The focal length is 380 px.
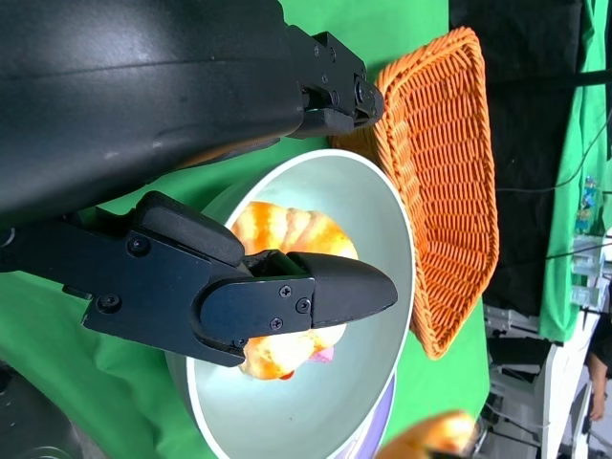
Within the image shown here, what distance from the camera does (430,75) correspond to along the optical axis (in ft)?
1.284

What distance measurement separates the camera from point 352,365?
31.3 centimetres

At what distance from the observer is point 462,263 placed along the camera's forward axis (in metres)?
0.482

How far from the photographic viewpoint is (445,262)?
1.606 ft

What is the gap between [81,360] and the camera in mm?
230

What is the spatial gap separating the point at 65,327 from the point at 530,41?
0.848 meters

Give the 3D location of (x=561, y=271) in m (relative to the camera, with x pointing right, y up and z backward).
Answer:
(0.602, -0.098, -0.894)

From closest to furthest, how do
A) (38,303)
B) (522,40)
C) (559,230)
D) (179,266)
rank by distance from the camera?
1. (179,266)
2. (38,303)
3. (522,40)
4. (559,230)

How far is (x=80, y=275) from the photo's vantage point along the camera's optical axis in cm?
7.4

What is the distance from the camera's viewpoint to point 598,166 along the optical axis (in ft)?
2.981

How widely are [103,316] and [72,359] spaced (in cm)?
19.2

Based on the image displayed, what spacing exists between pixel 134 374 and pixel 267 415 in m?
0.094

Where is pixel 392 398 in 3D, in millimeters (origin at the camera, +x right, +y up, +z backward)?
(97, -204, -452)

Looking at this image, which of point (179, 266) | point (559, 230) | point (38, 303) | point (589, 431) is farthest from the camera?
point (589, 431)

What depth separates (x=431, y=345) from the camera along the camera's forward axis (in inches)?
14.50

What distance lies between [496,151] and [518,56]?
198 mm

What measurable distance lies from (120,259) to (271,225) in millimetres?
156

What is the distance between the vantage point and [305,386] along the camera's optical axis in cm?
29.9

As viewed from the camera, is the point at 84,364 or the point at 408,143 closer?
the point at 84,364

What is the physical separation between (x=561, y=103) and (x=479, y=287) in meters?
0.501

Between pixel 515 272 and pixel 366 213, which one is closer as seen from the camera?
pixel 366 213

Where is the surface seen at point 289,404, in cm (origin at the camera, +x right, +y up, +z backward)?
(-1.8, -13.1, -28.1)

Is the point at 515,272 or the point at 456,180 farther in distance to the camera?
the point at 515,272
